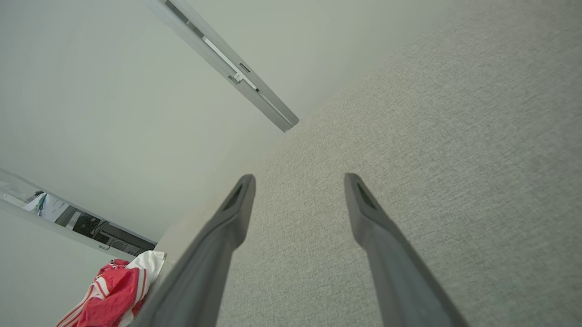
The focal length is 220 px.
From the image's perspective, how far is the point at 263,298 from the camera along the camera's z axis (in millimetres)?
231

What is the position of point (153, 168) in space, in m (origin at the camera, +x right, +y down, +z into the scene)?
(-0.574, 0.023, 0.929)

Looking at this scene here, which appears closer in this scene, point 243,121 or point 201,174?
point 243,121

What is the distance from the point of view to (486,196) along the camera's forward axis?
15.0 cm

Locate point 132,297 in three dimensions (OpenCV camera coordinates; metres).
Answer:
(-0.294, 0.251, 0.404)

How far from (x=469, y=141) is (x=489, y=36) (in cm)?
15.1

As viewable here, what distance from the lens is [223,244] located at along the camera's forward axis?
75mm

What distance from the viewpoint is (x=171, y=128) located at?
2.683ft

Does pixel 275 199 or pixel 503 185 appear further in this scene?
pixel 275 199

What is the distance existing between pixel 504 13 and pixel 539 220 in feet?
0.830

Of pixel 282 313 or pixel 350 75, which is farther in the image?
pixel 350 75

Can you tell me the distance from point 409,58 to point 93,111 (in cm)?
98.6

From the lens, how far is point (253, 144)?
2.811 ft

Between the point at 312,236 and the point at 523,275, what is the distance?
0.515 feet

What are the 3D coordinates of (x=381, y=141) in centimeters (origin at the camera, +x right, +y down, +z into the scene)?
(10.0, -2.4, 24.6)

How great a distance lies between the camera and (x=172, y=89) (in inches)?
28.72

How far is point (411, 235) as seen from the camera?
6.65 inches

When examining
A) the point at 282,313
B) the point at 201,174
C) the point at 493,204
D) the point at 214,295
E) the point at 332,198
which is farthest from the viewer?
the point at 201,174

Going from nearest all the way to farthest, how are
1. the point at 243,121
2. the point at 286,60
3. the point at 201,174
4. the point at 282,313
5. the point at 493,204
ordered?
1. the point at 493,204
2. the point at 282,313
3. the point at 286,60
4. the point at 243,121
5. the point at 201,174

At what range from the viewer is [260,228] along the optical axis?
30.2cm

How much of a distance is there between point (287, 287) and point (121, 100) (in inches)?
33.62

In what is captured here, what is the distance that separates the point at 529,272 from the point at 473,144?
0.320ft

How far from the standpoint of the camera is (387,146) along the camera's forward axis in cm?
23.7
